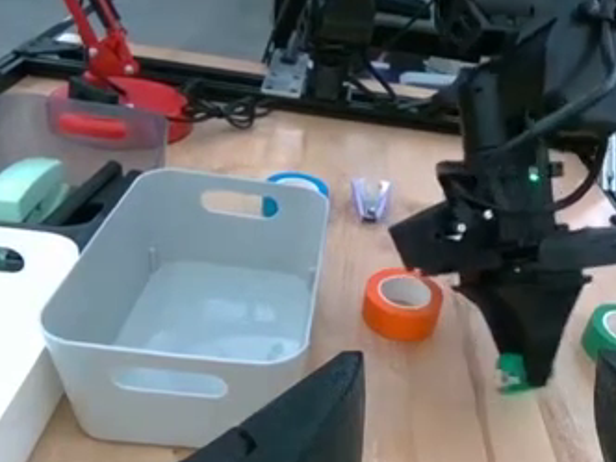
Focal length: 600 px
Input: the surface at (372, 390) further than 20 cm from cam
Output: Yes
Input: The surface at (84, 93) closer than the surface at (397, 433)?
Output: No
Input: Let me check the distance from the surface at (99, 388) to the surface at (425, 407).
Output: 19.9 cm
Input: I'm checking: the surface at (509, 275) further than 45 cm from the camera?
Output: No
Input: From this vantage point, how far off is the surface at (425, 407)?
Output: 39.3 cm
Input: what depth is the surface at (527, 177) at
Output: 35.1 cm
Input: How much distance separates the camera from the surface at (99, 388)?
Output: 33.1 cm
